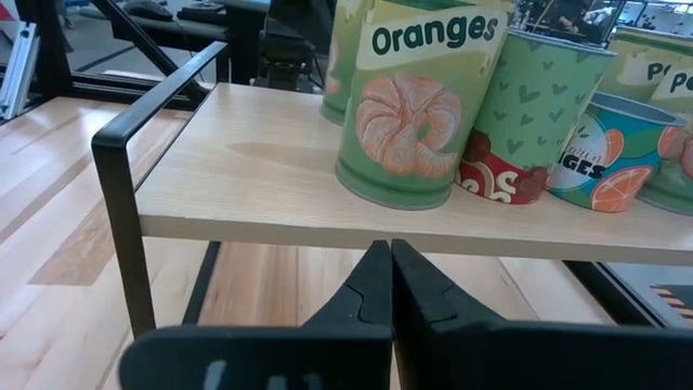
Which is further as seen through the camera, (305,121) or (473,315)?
(305,121)

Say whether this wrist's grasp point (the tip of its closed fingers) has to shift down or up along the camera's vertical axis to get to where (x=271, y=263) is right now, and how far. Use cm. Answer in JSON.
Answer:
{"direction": "down", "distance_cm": 4.7}

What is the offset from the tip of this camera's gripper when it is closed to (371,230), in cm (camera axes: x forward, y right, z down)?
(5.1, 0.0, -0.4)

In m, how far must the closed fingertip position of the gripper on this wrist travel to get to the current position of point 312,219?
0.058

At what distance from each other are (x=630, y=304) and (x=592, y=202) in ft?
0.770

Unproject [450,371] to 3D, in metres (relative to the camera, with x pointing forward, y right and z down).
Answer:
(0.054, 0.016, 0.027)

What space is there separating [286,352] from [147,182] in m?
0.155

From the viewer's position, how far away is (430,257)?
40.1 centimetres

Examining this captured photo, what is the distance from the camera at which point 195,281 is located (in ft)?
1.024

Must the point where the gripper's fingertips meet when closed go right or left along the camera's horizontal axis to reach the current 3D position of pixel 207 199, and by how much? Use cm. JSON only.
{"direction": "left", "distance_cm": 7.5}

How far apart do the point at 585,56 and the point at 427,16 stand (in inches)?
3.31

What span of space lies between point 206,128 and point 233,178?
2.45 inches

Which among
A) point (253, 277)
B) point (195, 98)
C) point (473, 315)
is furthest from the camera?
point (195, 98)

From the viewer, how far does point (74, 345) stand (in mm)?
247

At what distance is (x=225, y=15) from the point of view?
3.016ft

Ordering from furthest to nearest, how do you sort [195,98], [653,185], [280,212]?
1. [195,98]
2. [653,185]
3. [280,212]

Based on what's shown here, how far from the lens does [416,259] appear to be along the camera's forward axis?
0.292ft

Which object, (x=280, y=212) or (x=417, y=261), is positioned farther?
(x=280, y=212)

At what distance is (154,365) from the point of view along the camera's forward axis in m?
0.036

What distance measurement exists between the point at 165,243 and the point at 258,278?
0.102 meters

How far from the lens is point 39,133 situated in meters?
0.468

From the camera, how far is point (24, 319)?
0.256 metres

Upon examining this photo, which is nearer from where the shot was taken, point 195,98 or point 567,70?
point 567,70

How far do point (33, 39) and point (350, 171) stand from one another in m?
0.621

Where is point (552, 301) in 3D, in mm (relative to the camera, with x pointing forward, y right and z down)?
(373, 218, 111)

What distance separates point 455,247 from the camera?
0.170m

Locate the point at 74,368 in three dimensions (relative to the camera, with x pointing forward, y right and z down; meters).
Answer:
(0.234, -0.185, 0.115)
